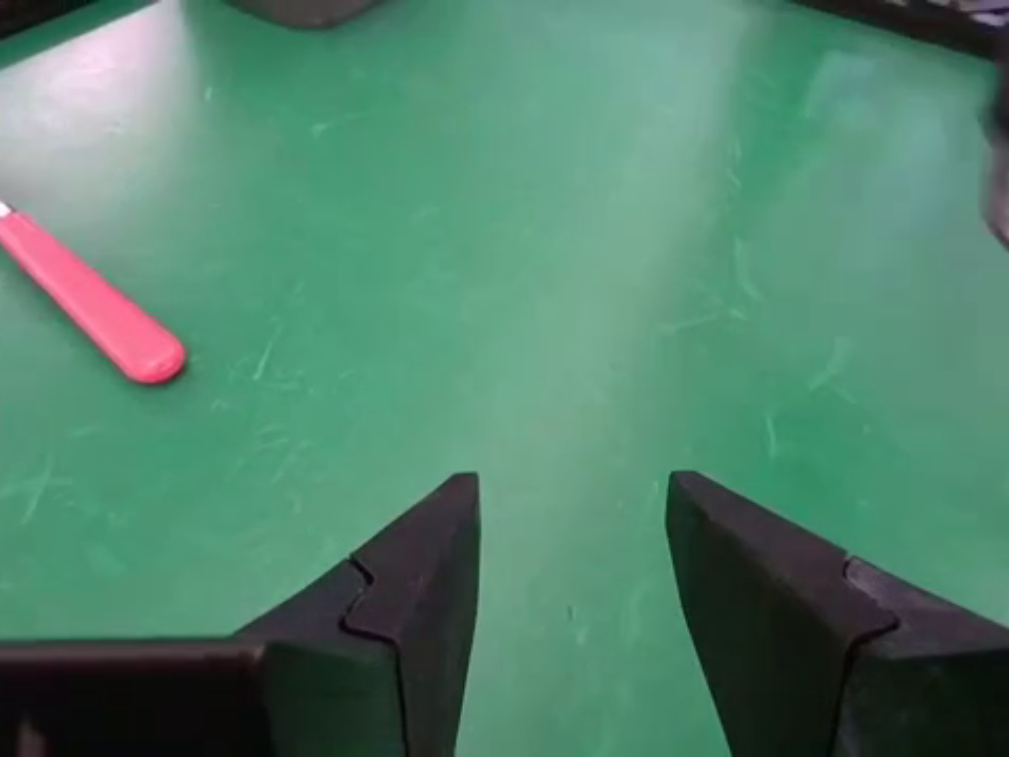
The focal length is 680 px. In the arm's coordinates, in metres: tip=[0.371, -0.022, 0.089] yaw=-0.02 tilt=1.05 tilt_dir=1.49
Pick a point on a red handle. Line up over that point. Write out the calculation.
Red handle: pixel (131, 337)
Where the gripper would land: (511, 682)
Offset right in the image ≈ -0.131 m
Offset up in the image ≈ 0.104 m
Image right, in the arm's axes = (cos(yaw), sin(yaw)) = (cos(-0.02), sin(-0.02)) = (1.000, -0.020)
Image up, in the arm's axes = (-sin(yaw), cos(yaw)) = (0.020, 1.000)
Move = offset right × image right + offset up × image up = -0.131 × (1.000, -0.020) + 0.104 × (0.020, 1.000) = (-0.129, 0.107) m
Target = tip + move = (0.371, -0.022) + (-0.129, 0.107) = (0.242, 0.085) m
Distance to move = √((-0.129)² + 0.107²) = 0.168 m
Already lined up (within 0.02 m)? 0.168 ≥ 0.02, so no
